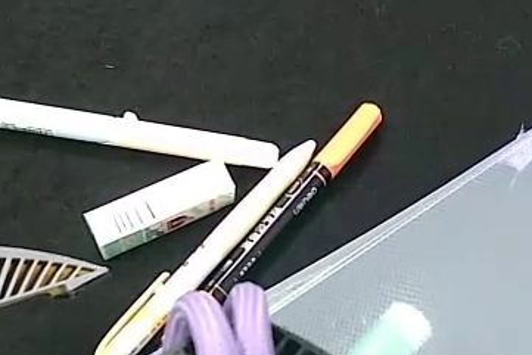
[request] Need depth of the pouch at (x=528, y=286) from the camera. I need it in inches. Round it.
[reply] 11 in
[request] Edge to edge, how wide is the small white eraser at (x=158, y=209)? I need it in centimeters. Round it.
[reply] 2 cm
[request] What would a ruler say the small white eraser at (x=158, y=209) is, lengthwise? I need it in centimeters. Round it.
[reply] 6 cm
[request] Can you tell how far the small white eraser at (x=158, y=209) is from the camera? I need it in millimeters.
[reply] 269 mm
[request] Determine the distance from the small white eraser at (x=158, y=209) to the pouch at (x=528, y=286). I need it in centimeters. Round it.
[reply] 16 cm
